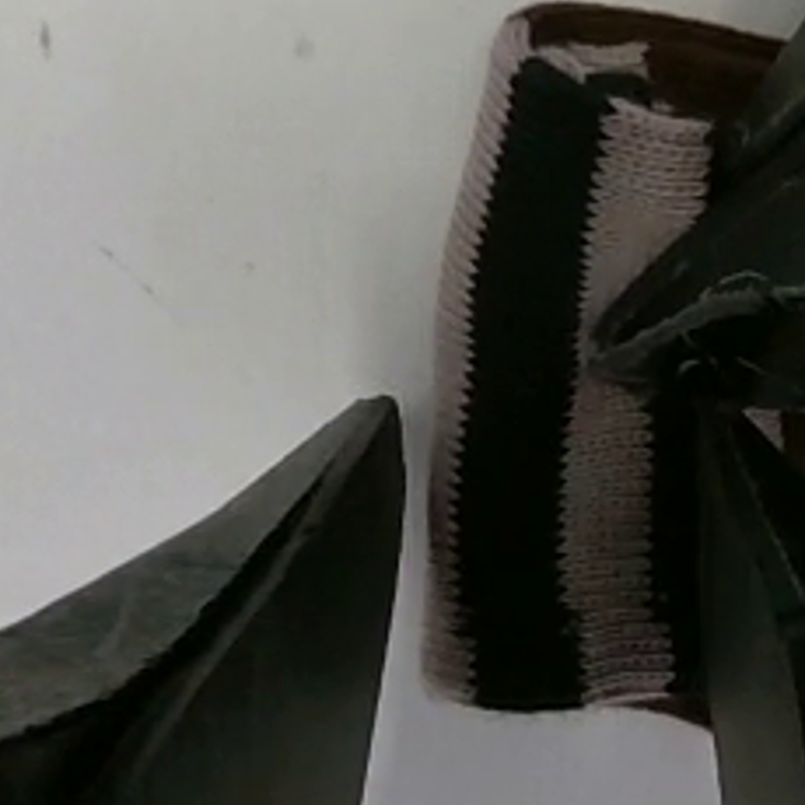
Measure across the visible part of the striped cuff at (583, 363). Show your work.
True size ≈ 7.5 cm
Endpoints: (542, 709), (626, 7)
Size in pixels = √((626 − 542)² + (709 − 7)²) = 707 px
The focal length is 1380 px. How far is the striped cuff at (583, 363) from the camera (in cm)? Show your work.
Distance from the camera = focal length × true size ÷ size in pixels = 1380 × 7.5 ÷ 707 = 14.6 cm
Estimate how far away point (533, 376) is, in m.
0.14
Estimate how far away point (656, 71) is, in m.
0.14
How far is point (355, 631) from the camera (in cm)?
12.4
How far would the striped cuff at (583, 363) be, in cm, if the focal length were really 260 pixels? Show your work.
Distance from the camera = focal length × true size ÷ size in pixels = 260 × 7.5 ÷ 707 = 2.8 cm
